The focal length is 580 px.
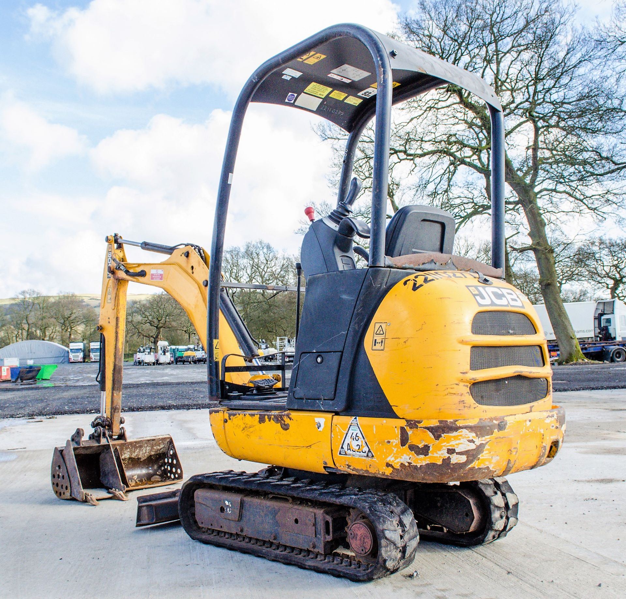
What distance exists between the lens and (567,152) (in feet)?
65.3

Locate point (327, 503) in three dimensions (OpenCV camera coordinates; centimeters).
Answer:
(8, 114, 324)

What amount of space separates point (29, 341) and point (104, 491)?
200 ft

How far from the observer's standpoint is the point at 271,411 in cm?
342

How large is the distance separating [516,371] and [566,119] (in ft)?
64.6

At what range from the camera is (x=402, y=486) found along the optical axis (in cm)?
356

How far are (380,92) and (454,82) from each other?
716mm

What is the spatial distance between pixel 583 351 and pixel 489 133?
51.9 ft

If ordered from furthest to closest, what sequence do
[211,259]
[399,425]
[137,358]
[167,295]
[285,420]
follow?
[167,295] → [137,358] → [211,259] → [285,420] → [399,425]

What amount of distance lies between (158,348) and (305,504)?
5755 centimetres

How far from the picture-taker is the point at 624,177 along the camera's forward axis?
795 inches

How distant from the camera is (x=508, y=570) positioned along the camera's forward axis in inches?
127

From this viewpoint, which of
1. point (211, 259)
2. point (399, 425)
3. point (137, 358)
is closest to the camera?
point (399, 425)

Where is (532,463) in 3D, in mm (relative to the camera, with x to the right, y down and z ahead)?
(1164, 869, 3076)

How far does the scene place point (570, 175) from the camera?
20.3 m

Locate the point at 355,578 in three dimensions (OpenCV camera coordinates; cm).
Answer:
(22, 145, 302)

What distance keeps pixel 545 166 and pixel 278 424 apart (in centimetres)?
1998

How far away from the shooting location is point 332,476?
11.7ft

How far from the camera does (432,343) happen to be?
2.78 metres

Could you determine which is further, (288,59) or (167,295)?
(167,295)

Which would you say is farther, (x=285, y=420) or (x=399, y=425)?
(x=285, y=420)

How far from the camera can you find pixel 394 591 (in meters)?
2.95

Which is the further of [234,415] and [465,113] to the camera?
[465,113]
